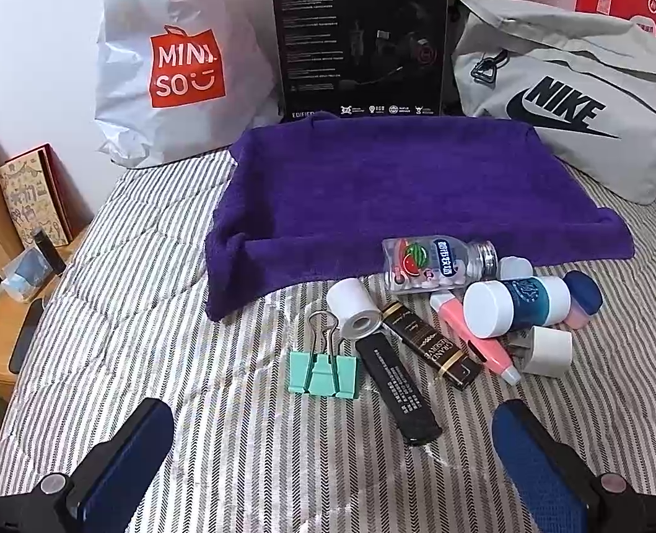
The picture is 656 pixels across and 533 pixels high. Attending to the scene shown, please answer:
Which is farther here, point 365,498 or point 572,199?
point 572,199

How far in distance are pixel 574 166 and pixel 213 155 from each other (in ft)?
1.487

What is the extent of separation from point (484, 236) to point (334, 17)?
0.318 meters

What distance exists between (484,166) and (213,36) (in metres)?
0.318

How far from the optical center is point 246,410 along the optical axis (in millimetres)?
220

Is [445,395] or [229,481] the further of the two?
[445,395]

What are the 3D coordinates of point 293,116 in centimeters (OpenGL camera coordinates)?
(-4.6, 20.1, -48.2)

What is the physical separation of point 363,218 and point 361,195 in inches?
1.38

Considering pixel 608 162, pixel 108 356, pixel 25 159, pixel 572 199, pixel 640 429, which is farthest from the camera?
pixel 25 159

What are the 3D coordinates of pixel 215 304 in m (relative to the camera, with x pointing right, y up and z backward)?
(-0.077, -0.025, -0.252)

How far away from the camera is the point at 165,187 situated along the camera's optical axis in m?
0.411

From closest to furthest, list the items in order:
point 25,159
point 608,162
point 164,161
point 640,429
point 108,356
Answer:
point 640,429 → point 108,356 → point 608,162 → point 164,161 → point 25,159

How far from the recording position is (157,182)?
0.424 meters

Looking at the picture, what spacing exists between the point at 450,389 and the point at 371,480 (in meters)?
0.076

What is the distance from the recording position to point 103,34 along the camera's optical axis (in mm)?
325

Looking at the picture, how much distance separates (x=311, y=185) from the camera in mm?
374

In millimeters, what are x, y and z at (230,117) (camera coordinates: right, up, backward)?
(-117, 179, -422)

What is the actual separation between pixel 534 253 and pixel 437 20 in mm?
310

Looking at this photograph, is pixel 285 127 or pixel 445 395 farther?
pixel 285 127

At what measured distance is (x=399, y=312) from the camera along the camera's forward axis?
0.831 feet

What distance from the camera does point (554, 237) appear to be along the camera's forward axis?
26.5 centimetres

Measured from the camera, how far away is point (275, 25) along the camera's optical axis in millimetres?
389

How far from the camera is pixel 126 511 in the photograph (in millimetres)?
68
